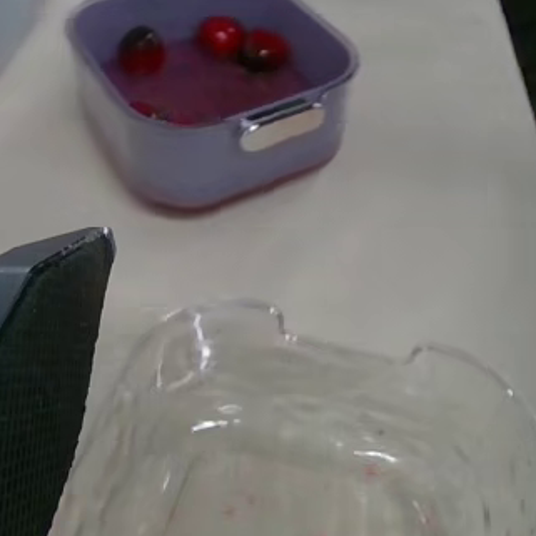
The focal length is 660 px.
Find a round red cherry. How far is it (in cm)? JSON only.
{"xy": [219, 34], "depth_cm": 44.0}
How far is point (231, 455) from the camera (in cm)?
28.6
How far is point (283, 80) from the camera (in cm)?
43.9
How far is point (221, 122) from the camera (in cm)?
33.1
